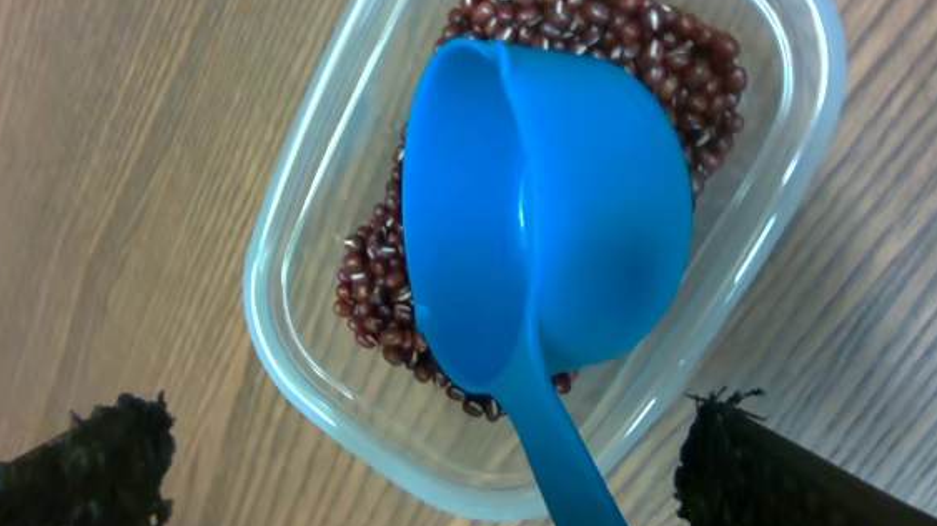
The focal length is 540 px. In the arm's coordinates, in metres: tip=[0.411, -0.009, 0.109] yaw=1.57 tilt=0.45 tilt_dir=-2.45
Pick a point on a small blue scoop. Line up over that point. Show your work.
Small blue scoop: pixel (546, 193)
Where the gripper would land: (487, 351)
Gap right in the image: about 0.017 m
Gap up in the image: about 0.041 m
Image right, in the arm's axes = (cos(yaw), sin(yaw)) = (cos(1.57), sin(1.57)) = (0.001, 1.000)
Image up, in the arm's axes = (-sin(yaw), cos(yaw)) = (-1.000, 0.001)
Move = gap right * image right + gap up * image up = 0.017 * (0.001, 1.000) + 0.041 * (-1.000, 0.001) = (-0.041, 0.017) m
New position = tip + move = (0.411, -0.009) + (-0.041, 0.017) = (0.370, 0.008) m
Distance to move = sqrt((-0.041)^2 + 0.017^2) = 0.044 m
Lined up before moving (within 0.02 m)? 0.044 >= 0.02, so no
